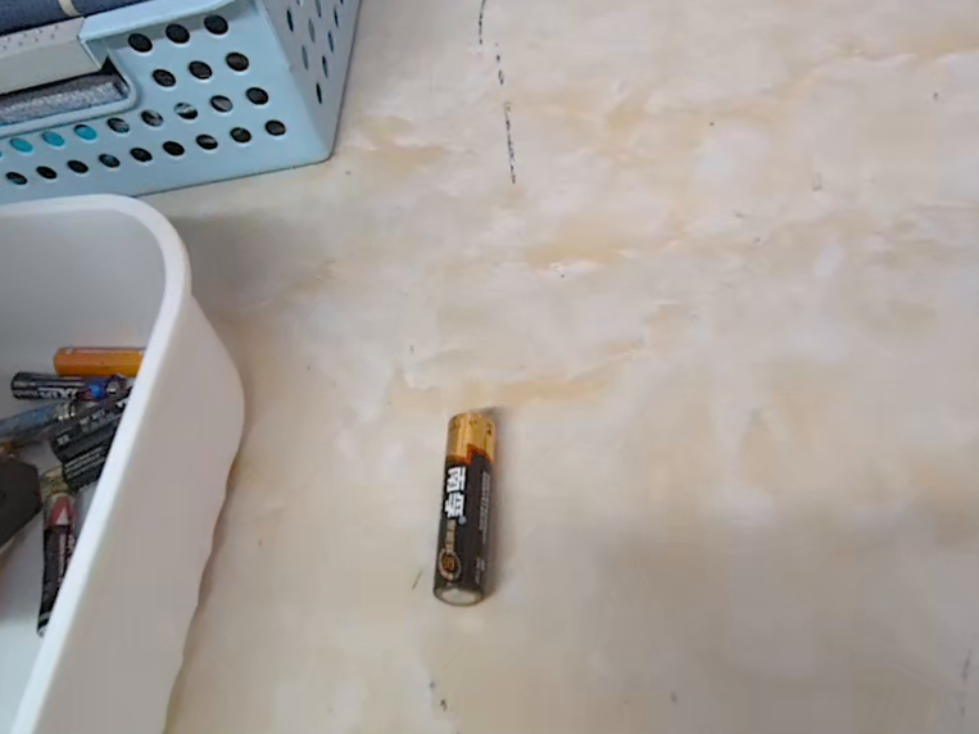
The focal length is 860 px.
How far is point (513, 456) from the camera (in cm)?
25.6
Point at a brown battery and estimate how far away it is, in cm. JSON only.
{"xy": [465, 530], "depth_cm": 23.4}
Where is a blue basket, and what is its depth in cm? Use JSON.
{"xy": [226, 66], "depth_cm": 31.1}
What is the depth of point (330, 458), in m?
0.27
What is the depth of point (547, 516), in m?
0.24
